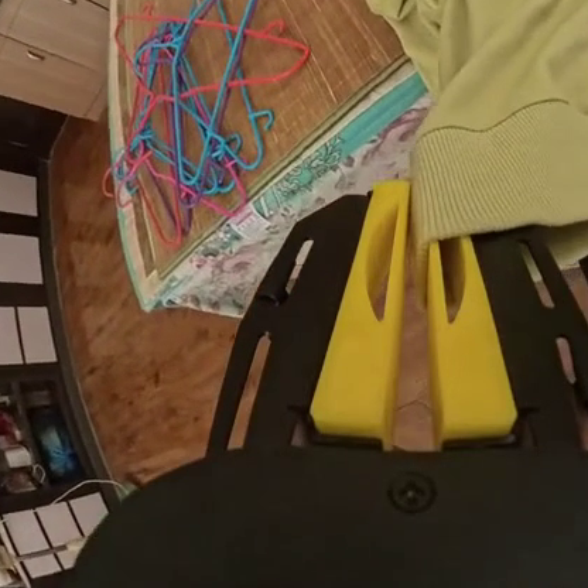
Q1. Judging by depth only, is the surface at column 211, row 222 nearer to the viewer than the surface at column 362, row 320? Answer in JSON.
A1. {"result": false}

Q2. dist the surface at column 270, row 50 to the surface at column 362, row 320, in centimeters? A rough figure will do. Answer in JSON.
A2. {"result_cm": 58}

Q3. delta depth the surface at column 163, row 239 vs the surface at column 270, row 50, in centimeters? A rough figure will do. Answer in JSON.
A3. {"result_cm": 16}

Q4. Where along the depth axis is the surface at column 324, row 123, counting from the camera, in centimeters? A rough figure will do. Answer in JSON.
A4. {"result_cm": 47}

